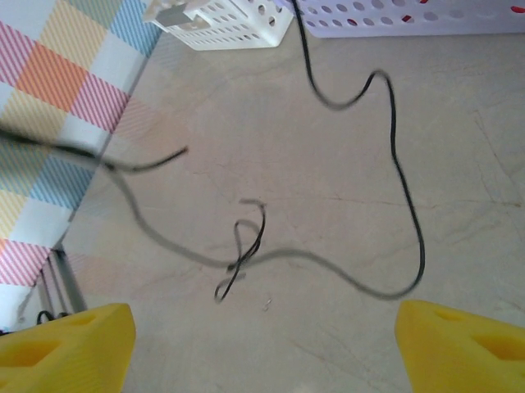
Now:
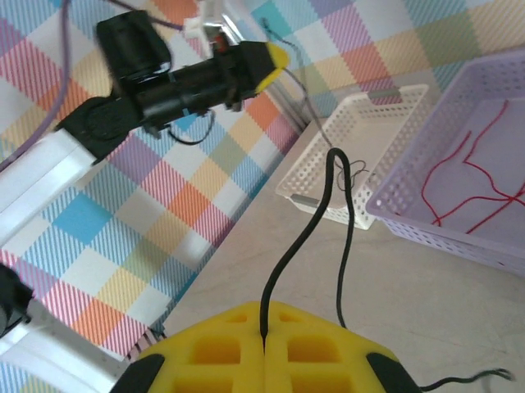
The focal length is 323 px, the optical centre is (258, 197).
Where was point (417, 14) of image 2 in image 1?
out of view
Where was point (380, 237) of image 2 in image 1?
[295, 50]
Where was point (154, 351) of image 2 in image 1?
on the gripper
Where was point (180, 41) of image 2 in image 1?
out of view
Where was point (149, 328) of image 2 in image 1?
[53, 250]
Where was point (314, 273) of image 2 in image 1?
[208, 136]
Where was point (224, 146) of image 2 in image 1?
out of view
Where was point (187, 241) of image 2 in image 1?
[69, 134]
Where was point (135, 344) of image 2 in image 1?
[40, 271]
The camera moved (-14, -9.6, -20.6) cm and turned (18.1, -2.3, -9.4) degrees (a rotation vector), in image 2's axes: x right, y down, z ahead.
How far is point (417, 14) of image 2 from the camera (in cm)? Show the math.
Match in image 1: out of view, so can't triangulate
Depth by eye ≈ 55.2 cm
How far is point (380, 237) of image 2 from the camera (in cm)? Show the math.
Match in image 1: (295, 50)
Lens distortion: small
Without the rotation = (295, 50) rotated by (-18.1, 2.3, 9.4) degrees = (318, 168)
Parallax in y = 168 − 237 = -69 px
Pixels from centre = 168 − 197 = -29 px
Depth = (focal length × move down − pixels from centre × move ahead) ÷ parallax = (323 × (-9.6) − (-29) × (-20.6)) ÷ (-69) = (-3100.8 − 597.4) ÷ (-69) = -3698.2 ÷ (-69) = 53.6 cm
